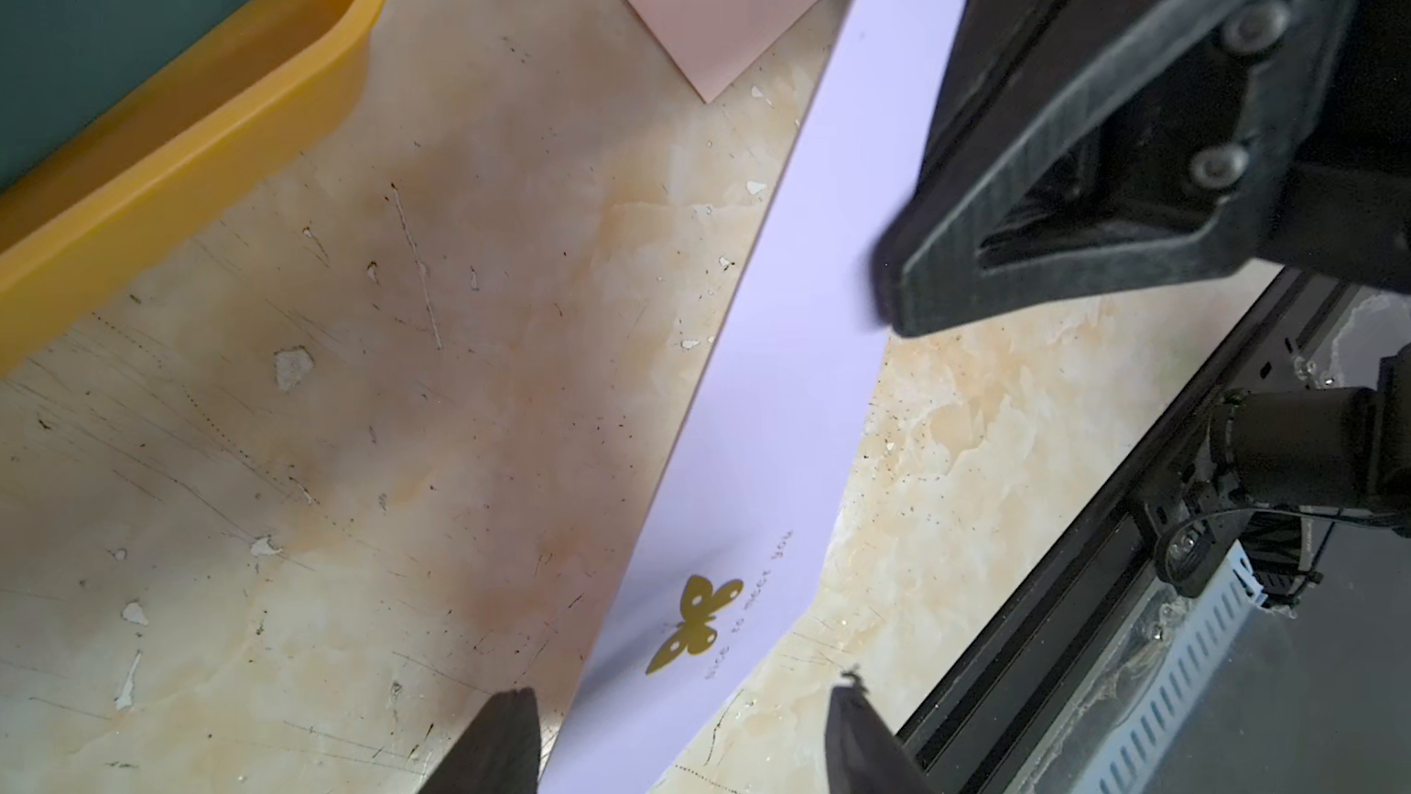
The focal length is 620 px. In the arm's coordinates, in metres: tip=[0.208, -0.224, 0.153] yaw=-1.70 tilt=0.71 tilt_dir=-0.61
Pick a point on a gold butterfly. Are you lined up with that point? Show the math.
Gold butterfly: at (700, 602)
Where the gripper would land if lowered straight down: (619, 677)
Offset right in the picture ~ 0.014 m
Offset up in the picture ~ 0.013 m
Picture right, in the arm's axes = (cos(yaw), sin(yaw)) = (cos(-1.70), sin(-1.70)) = (-0.129, -0.992)
Picture up, in the arm's axes = (-sin(yaw), cos(yaw)) = (0.992, -0.129)
Move = offset right * picture right + offset up * picture up = 0.014 * (-0.129, -0.992) + 0.013 * (0.992, -0.129) = (0.011, -0.016) m
Goal = tip + move = (0.208, -0.224) + (0.011, -0.016) = (0.219, -0.240) m
Length of the move = sqrt(0.011**2 + (-0.016)**2) = 0.019 m
Lined up (within 0.02 m)? 0.019 < 0.02, so yes
